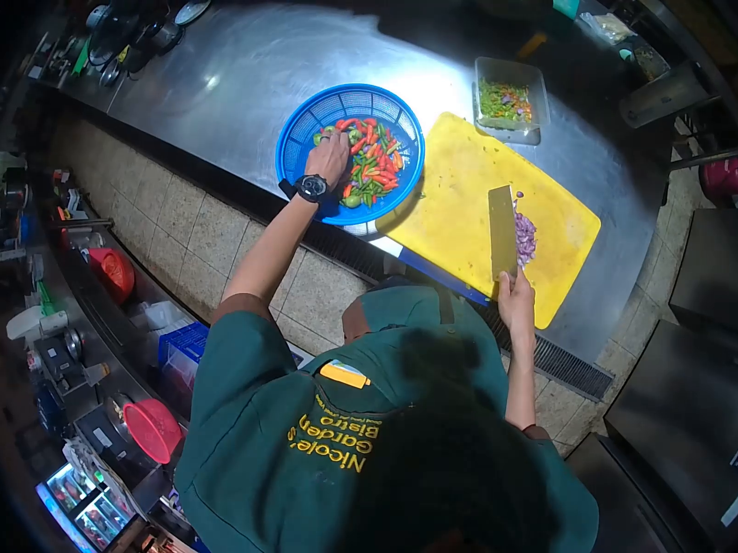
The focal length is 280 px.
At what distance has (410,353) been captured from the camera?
1.038 ft

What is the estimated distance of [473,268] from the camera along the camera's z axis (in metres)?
0.54

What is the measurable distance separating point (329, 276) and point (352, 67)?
1.03m

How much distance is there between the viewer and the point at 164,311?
4.513 feet

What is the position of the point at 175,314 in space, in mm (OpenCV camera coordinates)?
(-1205, 230, 1448)

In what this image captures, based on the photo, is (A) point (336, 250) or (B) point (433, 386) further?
(A) point (336, 250)

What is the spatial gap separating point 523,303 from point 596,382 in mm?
1588

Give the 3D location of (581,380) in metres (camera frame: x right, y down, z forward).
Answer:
(1.304, 0.656, 1.304)

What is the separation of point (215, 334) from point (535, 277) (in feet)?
1.90

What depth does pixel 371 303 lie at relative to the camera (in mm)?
527

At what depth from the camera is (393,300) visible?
1.673 feet

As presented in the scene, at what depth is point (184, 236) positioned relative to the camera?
154.1 centimetres

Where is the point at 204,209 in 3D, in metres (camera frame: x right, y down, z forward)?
(-1.031, -0.411, 1.516)

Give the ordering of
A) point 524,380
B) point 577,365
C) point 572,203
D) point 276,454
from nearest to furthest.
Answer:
point 276,454
point 524,380
point 572,203
point 577,365

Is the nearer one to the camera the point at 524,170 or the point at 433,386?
the point at 433,386

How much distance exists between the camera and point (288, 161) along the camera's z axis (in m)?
0.54

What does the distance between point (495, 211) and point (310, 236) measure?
105.5cm

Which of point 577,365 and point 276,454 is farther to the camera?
point 577,365

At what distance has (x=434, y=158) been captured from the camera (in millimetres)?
533

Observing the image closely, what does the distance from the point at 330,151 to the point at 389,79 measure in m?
0.24

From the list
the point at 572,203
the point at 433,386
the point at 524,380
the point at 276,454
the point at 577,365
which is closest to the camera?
the point at 276,454

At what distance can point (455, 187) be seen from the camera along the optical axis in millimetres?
529

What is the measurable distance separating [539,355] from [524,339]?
3.850ft
